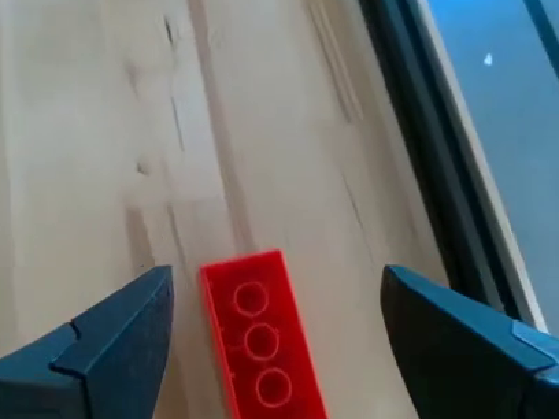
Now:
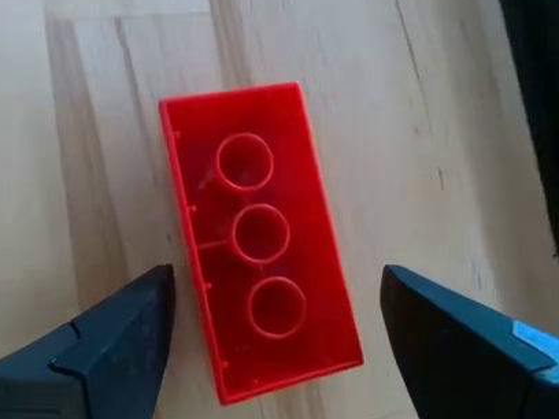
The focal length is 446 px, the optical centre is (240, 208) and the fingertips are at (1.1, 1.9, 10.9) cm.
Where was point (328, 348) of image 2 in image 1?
[305, 413]
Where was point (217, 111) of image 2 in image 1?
[233, 269]
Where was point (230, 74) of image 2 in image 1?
[239, 236]
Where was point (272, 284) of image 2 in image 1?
[270, 373]
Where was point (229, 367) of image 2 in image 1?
out of view
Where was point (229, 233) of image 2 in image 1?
[243, 341]
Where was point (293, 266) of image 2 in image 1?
[283, 362]
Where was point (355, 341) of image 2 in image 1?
[322, 408]
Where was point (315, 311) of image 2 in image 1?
[297, 390]
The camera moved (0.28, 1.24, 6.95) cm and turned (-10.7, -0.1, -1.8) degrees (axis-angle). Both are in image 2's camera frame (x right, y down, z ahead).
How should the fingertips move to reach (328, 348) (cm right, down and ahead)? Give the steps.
Match in image 1: (305, 413)
Lens distortion: small
With the camera's turn undone = (305, 413) rotated by (10.7, 0.1, 1.8) degrees = (297, 321)
Parallax in x = 297 − 328 = -31 px
Pixels from centre = 297 − 240 = 57 px
Depth = (focal length × move right − pixels from centre × move ahead) / parallax = (446 × 0.28 − 57 × 6.95) / (-31) = (124.88 − 396.15) / (-31) = -271.27 / (-31) = 8.8 cm
Right of the camera = (x − centre x) × depth / focal length = (328 − 240) × 8.8 / 446 = 1.7 cm
Down from the camera = (y − centre y) × depth / focal length = (348 − 208) × 8.8 / 446 = 2.8 cm
From the fingertips = (right, down, depth) − fingertips = (1.7, 2.8, 8.8) − (1.1, 1.9, 10.9) = (0.6, 0.9, -2.1) cm
Between the fingers? yes
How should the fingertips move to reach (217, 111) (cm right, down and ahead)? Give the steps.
Match in image 1: (233, 269)
Lens distortion: small
With the camera's turn undone = (233, 269) rotated by (10.7, 0.1, 1.8) degrees = (233, 185)
Parallax in y = 185 − 111 = 74 px
Pixels from centre = 185 − 208 = -23 px
Depth = (focal length × move down − pixels from centre × move ahead) / parallax = (446 × 1.24 − (-23) × 6.95) / 74 = (553.04 − (-159.85)) / 74 = 712.89 / 74 = 9.6 cm
Right of the camera = (x − centre x) × depth / focal length = (217 − 240) × 9.6 / 446 = -0.5 cm
Down from the camera = (y − centre y) × depth / focal length = (111 − 208) × 9.6 / 446 = -2.1 cm
From the fingertips = (right, down, depth) − fingertips = (-0.5, -2.1, 9.6) − (1.1, 1.9, 10.9) = (-1.6, -4.0, -1.3) cm
Between the fingers? no
